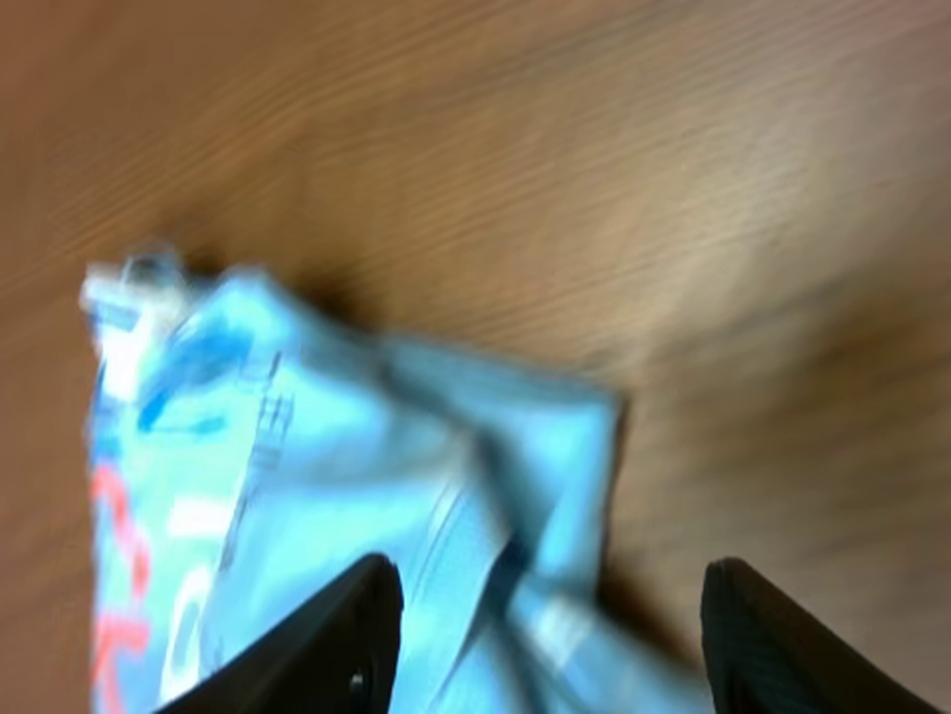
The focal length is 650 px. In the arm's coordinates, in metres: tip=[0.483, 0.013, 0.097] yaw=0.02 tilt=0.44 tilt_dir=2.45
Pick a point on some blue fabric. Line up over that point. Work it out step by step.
Blue fabric: pixel (314, 445)
Spot straight below the gripper: (667, 424)
Offset right in the image ≈ -0.095 m
Offset up in the image ≈ -0.005 m
Image right, in the arm's axes = (cos(yaw), sin(yaw)) = (cos(0.02), sin(0.02)) = (1.000, 0.020)
Image up, in the arm's axes = (-sin(yaw), cos(yaw)) = (-0.020, 1.000)
Move = offset right × image right + offset up × image up = -0.095 × (1.000, 0.020) + (-0.005) × (-0.020, 1.000) = (-0.095, -0.007) m
New position = tip + move = (0.483, 0.013) + (-0.095, -0.007) = (0.388, 0.006) m
Distance to move = √((-0.095)² + (-0.007)²) = 0.095 m
Lined up before moving (within 0.02 m)? 0.095 ≥ 0.02, so no
